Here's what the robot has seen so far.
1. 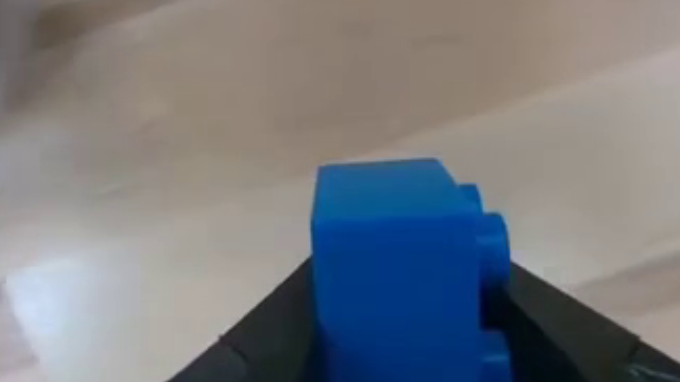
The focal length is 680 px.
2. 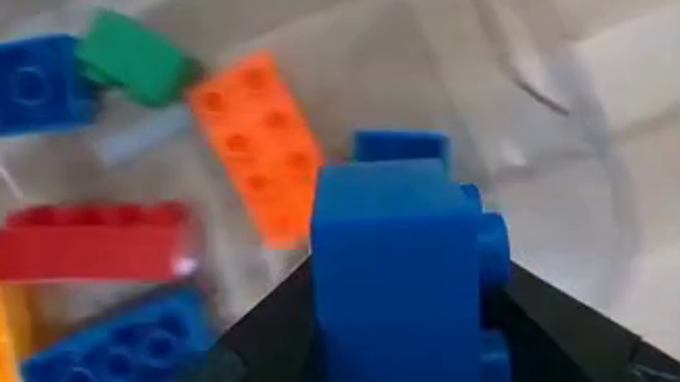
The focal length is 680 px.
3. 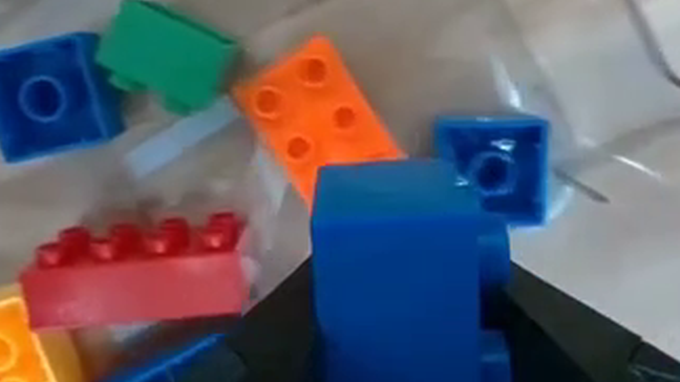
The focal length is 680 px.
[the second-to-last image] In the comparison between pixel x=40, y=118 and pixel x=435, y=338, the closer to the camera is pixel x=435, y=338.
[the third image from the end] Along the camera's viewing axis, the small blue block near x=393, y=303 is 0.082 meters out.
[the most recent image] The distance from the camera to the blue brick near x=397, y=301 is 0.082 meters.
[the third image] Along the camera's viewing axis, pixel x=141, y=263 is 0.198 meters out.
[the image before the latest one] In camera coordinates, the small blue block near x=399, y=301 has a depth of 0.083 meters.
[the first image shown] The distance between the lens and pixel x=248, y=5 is 0.141 meters.
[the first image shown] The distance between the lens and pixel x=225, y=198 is 0.152 meters.
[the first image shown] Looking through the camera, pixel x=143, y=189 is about 0.152 meters away.
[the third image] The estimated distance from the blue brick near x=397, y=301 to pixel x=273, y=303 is 0.016 meters.
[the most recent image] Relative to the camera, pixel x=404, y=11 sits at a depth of 0.216 meters.
